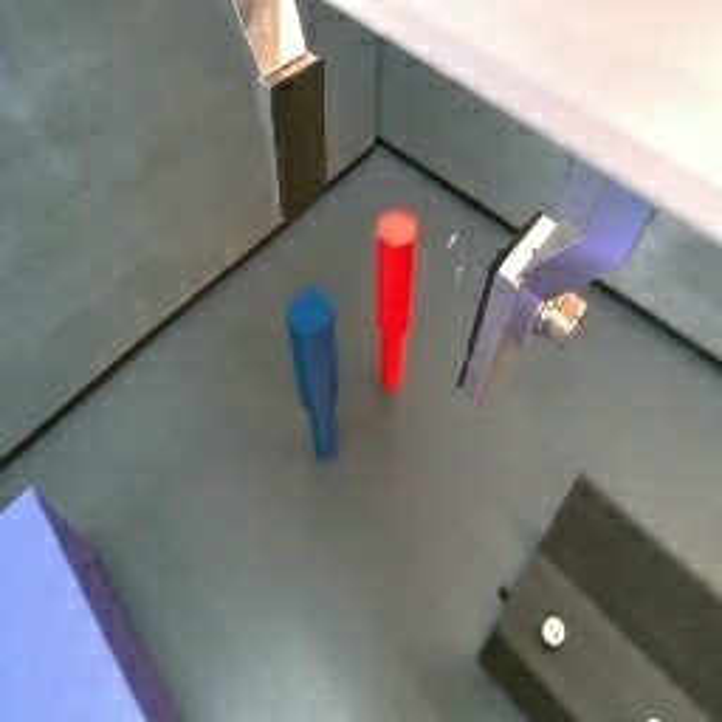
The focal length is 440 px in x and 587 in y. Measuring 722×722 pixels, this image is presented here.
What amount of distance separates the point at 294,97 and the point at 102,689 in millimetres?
185

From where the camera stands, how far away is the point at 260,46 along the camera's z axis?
116 mm

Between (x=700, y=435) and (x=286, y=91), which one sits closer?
(x=286, y=91)

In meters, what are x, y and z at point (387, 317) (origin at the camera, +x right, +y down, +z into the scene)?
(0.021, -0.021, 0.260)

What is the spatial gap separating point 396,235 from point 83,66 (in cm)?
24.6

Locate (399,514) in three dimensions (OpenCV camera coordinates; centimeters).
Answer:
(2.8, 6.8, 26.5)

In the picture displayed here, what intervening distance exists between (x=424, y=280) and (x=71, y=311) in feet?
0.848

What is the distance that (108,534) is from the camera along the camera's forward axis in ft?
0.867

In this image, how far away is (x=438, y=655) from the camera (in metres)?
0.229

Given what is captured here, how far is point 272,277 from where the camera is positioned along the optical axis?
363 mm

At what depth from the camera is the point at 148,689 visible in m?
0.199

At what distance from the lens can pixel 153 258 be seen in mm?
329

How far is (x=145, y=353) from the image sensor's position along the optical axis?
0.329 m

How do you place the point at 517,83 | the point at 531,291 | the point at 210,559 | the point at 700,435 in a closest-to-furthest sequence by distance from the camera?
the point at 517,83
the point at 531,291
the point at 210,559
the point at 700,435

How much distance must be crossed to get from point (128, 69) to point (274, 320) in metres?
0.173

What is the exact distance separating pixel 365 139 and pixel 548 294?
36.5cm

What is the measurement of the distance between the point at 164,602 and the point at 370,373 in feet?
0.547

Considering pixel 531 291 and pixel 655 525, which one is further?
pixel 655 525

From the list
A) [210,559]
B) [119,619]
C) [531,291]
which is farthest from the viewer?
[210,559]

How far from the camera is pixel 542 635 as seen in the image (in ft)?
0.739

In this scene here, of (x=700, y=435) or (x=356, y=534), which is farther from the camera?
(x=700, y=435)

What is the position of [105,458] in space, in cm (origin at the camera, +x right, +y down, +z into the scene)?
(-16.3, 4.7, 28.9)

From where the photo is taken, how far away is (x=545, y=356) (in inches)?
12.50
